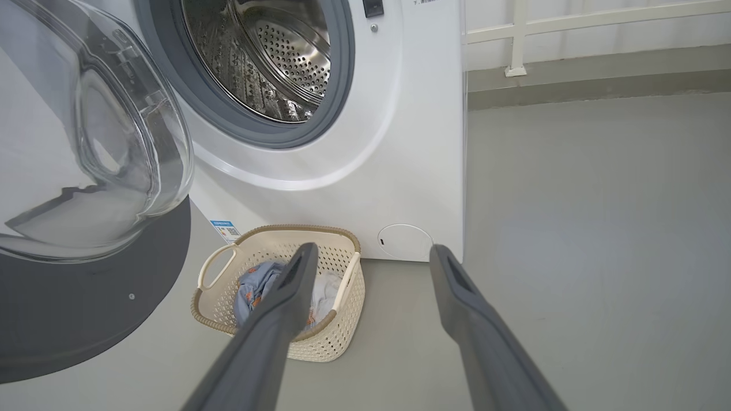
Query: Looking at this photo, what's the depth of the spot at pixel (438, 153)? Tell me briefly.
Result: The distance between the lens and the spot at pixel (438, 153) is 38.8 centimeters.
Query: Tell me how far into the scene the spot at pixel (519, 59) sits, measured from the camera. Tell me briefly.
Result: From the lens, the spot at pixel (519, 59) is about 98.1 centimeters away.
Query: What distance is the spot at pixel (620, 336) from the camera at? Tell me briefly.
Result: From where the picture was taken, the spot at pixel (620, 336) is about 40.4 centimeters away.
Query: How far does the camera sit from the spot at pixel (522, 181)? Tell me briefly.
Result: The z-distance from the camera to the spot at pixel (522, 181) is 70.4 centimeters.
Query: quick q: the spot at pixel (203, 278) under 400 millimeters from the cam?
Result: no
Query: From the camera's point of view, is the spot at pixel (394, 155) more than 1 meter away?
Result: no
